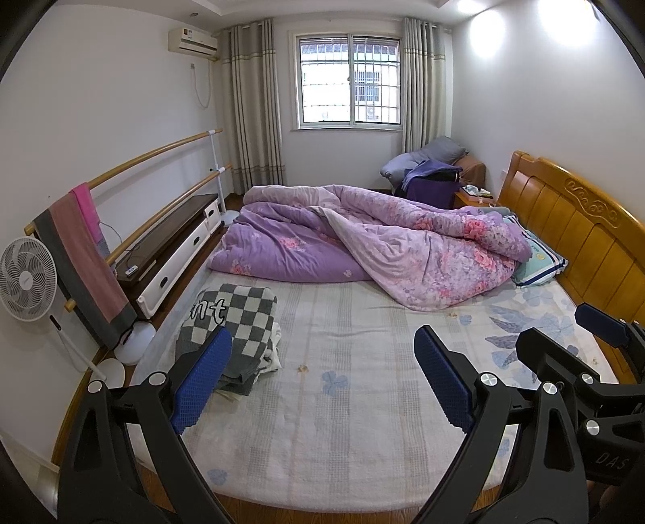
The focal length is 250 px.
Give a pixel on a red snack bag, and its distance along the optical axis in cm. I can't spot any red snack bag.
Give me the depth of the surface at (157, 291). Tell me briefly. It's about 152 cm away.
The bed at (343, 403) and the surface at (332, 269): distance? Tell me briefly. 59 cm or so.
Can you tell how far the grey-and-white checked garment is from the camera? Tell me briefly. About 68 cm.
Locate the low cabinet with one point. (173, 250)
